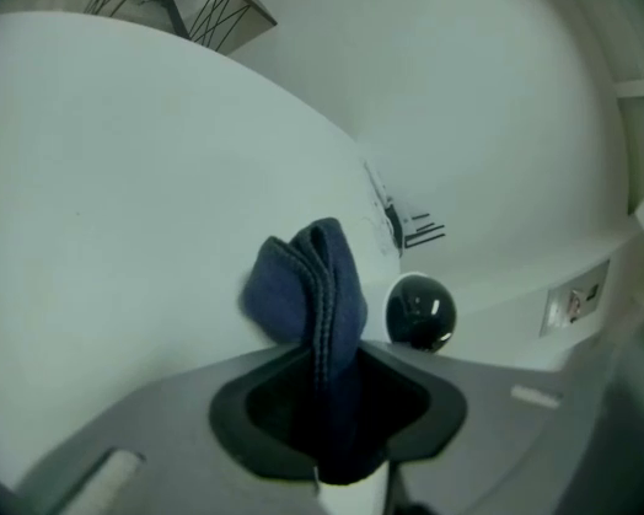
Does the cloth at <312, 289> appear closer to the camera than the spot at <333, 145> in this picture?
yes
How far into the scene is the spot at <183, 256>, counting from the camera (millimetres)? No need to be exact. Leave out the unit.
81
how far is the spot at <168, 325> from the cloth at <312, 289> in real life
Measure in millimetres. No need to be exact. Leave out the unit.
75
